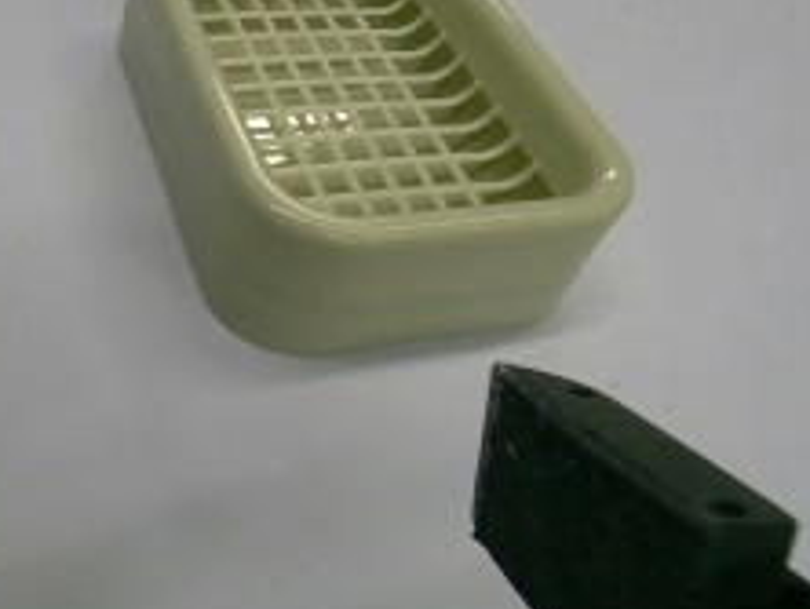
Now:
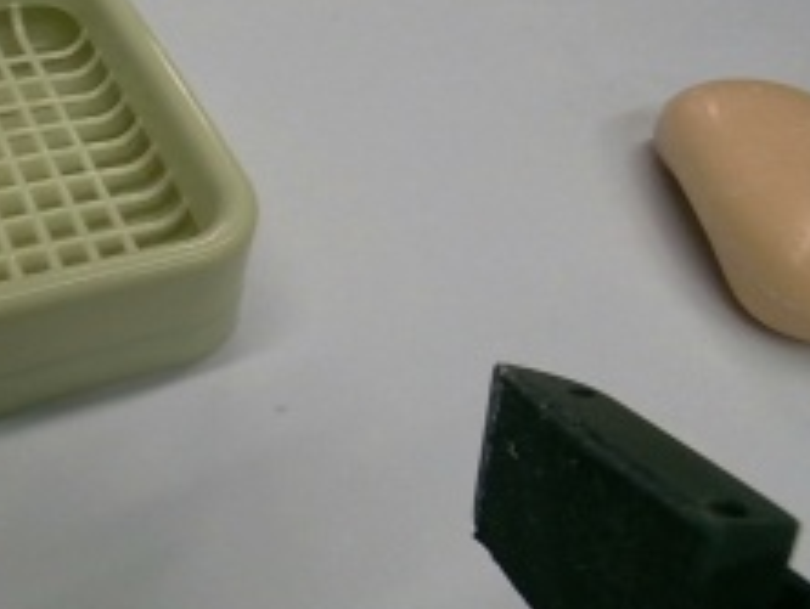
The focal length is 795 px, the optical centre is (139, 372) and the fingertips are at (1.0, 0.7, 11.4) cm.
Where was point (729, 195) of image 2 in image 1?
out of view
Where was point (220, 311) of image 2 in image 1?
[566, 278]
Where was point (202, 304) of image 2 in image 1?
[550, 267]
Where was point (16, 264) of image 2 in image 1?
[367, 203]
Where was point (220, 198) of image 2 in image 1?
[589, 161]
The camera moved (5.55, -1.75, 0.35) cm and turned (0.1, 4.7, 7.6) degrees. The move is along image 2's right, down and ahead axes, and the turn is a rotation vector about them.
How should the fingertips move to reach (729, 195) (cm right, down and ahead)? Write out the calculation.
Same point in image 1: out of view, so can't triangulate
Depth by eye ≈ 19.9 cm
Right of the camera ≈ 15.0 cm
Down from the camera ≈ -4.5 cm
Offset = (right, down, depth) − fingertips = (15.0, -4.5, 19.9) − (1.0, 0.7, 11.4) = (14.0, -5.2, 8.5) cm
Between the fingers? no
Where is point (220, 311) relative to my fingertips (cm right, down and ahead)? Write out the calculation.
Same point in image 1: (566, 278)
Lens distortion: small
With the camera's turn undone = (566, 278) rotated by (-0.1, -4.7, -7.6) degrees = (470, 234)
Shift in x = 470 − 220 = 250 px
Pixels from centre = 470 − 139 = 331 px
Depth = (focal length × move right − pixels from centre × move ahead) ÷ shift = (795 × 5.55 − 331 × 0.35) ÷ 250 = (4412.25 − 115.85) ÷ 250 = 4296.4 ÷ 250 = 17.2 cm
Right of the camera = (x − centre x) × depth ÷ focal length = (220 − 139) × 17.2 ÷ 795 = 1.8 cm
Down from the camera = (y − centre y) × depth ÷ focal length = (311 − 372) × 17.2 ÷ 795 = -1.3 cm
Offset = (right, down, depth) − fingertips = (1.8, -1.3, 17.2) − (1.0, 0.7, 11.4) = (0.8, -2.0, 5.8) cm
Between the fingers? no
